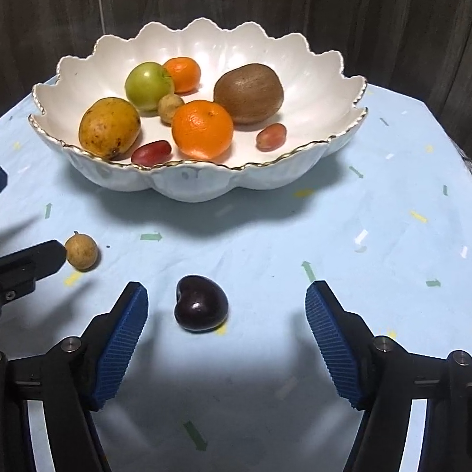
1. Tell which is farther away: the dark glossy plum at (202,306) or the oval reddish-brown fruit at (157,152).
The oval reddish-brown fruit
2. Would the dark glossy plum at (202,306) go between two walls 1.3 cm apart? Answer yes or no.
No
